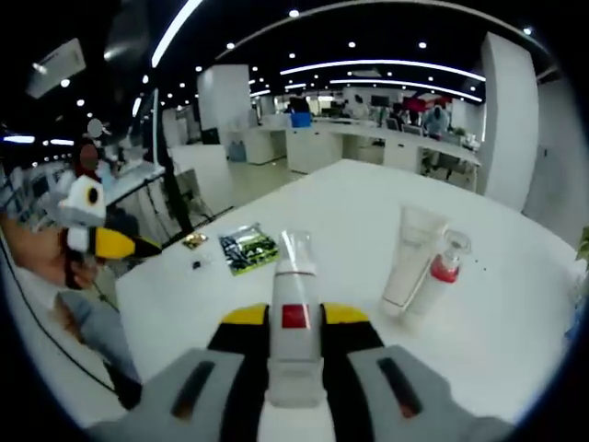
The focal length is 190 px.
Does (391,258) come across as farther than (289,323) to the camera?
Yes

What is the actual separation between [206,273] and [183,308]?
0.050 meters

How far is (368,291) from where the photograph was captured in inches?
7.54

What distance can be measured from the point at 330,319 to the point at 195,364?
6.8cm

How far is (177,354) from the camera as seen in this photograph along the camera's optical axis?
0.126m

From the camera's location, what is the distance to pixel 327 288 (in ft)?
0.640

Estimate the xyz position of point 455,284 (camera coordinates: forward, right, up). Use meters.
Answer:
(0.188, 0.222, -0.091)

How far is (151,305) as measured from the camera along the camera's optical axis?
157 mm

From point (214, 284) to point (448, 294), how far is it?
29.0 centimetres

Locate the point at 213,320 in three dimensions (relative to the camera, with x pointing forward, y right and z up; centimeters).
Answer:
(16.0, -8.1, -10.0)

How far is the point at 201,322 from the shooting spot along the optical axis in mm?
156

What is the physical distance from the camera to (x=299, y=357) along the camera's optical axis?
78mm

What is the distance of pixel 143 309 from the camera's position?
0.493ft

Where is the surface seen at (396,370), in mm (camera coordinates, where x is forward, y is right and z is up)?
(45, 35, -53)

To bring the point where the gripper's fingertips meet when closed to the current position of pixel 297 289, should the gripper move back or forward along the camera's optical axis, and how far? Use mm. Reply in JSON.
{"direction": "back", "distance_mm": 28}

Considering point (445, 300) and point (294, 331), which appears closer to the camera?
point (294, 331)

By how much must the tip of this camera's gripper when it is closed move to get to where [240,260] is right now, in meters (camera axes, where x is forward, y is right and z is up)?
(0.089, -0.076, 0.008)

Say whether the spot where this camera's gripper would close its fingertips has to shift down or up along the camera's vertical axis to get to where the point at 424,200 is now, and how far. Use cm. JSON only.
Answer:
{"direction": "up", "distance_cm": 9.4}

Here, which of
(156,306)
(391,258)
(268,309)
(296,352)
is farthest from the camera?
(391,258)

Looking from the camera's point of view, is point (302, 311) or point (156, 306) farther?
point (156, 306)

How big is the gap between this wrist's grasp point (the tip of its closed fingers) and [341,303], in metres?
0.073

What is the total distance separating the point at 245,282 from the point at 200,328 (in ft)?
0.235

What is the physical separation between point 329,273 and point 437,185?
39.2 centimetres

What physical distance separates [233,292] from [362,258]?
15.5cm

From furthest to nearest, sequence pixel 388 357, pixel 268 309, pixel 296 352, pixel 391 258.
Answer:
pixel 391 258 > pixel 268 309 > pixel 296 352 > pixel 388 357

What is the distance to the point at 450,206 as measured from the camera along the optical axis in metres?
0.320

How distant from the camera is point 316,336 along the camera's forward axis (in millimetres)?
87
